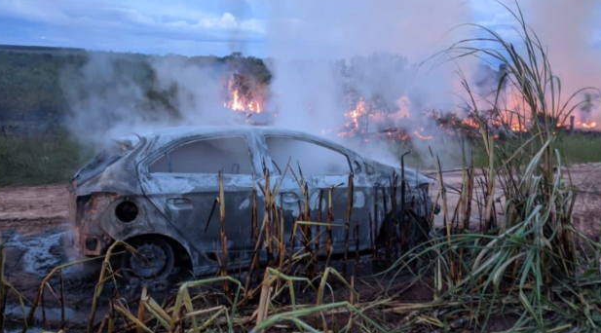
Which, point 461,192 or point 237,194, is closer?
point 461,192

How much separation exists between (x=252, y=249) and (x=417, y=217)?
5.68ft

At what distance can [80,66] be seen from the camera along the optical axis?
118ft

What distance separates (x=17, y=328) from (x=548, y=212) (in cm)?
400

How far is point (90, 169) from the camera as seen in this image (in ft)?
18.0

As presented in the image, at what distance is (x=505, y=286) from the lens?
135 inches

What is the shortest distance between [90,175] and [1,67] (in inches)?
1494

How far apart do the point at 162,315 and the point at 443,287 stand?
196 cm

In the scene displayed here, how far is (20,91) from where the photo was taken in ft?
105

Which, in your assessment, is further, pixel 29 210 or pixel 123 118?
pixel 123 118

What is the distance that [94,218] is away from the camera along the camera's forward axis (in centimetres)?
496

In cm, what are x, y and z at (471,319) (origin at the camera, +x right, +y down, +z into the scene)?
(99, 89, 312)

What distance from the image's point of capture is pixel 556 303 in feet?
10.6

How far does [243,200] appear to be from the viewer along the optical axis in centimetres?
537

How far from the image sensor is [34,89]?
32873 mm

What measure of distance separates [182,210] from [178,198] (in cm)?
13

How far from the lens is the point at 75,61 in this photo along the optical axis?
39210mm

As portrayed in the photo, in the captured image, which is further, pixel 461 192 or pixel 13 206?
pixel 13 206

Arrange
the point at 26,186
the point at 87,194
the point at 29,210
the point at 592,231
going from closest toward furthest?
the point at 87,194 < the point at 592,231 < the point at 29,210 < the point at 26,186

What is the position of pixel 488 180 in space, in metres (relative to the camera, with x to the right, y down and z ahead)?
(1.29, 0.10, 3.69)

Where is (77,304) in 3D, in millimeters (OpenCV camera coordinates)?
(-2000, 1236, 4841)

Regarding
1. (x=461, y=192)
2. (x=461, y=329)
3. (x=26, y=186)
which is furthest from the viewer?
(x=26, y=186)

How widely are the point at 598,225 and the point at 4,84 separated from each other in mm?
33922
